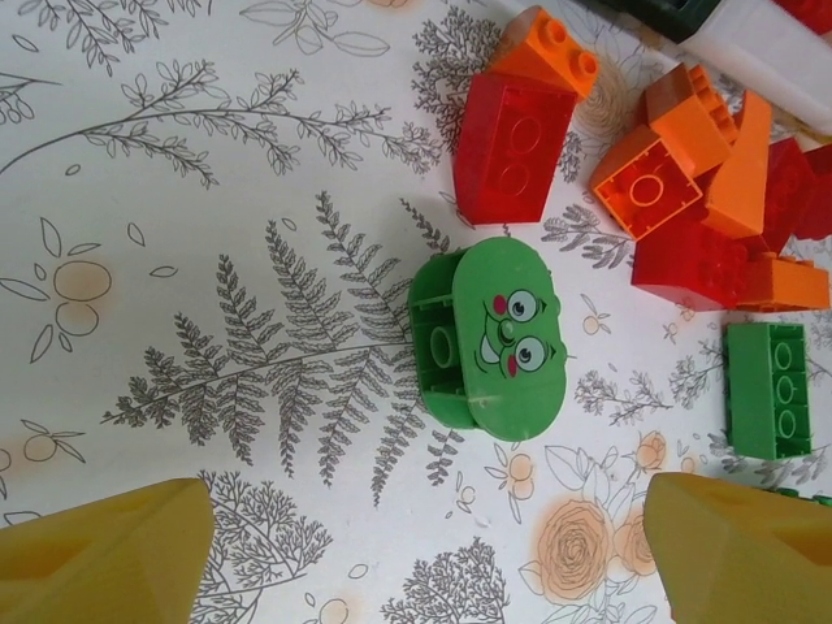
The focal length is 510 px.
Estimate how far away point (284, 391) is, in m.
0.15
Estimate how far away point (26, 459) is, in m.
0.12
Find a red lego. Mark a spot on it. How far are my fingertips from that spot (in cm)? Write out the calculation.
Where the fingertips would meet: pixel (430, 498), depth ≈ 9.4 cm
Red lego: pixel (515, 122), depth ≈ 16.9 cm
Ahead = object depth - fingertip depth = 16.9 - 9.4 = 7.5 cm
Right of the fingertips ≈ 3.0 cm
Down from the fingertips ≈ -9.8 cm
Distance = sqrt(ahead^2 + right^2 + down^2) = sqrt(7.5^2 + 3.0^2 + (-9.8)^2) = 12.7 cm
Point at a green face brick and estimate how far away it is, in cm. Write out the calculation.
Location: (484, 304)
Edge pixels: (476, 244), (501, 438)
Size in the image = sqrt((501 - 476)^2 + (438 - 244)^2) = 196 px
Physical size ≈ 5.8 cm
Depth = focal length * physical size / size in the image = 510 * 5.8 / 196 = 15.1 cm
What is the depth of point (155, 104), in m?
0.14
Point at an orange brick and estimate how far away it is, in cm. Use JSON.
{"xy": [538, 51], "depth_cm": 17.3}
